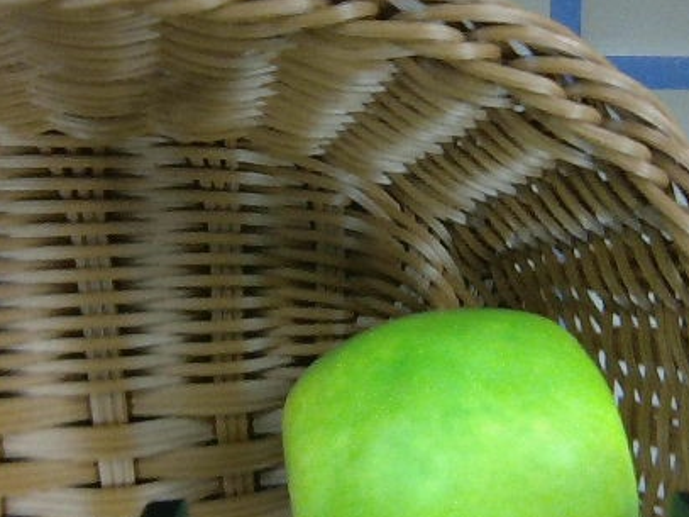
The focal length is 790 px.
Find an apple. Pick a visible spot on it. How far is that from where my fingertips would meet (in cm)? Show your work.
Where the fingertips would meet: at (423, 514), depth ≈ 16.0 cm
Apple: at (461, 480), depth ≈ 14.6 cm
Ahead = object depth - fingertip depth = 14.6 - 16.0 = -1.4 cm
Right of the fingertips ≈ 0.6 cm
Down from the fingertips ≈ -1.1 cm
Distance = √(ahead² + right² + down²) = √((-1.4)² + 0.6² + (-1.1)²) = 1.9 cm
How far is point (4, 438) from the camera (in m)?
0.188
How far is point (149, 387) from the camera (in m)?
0.196
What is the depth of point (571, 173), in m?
0.177
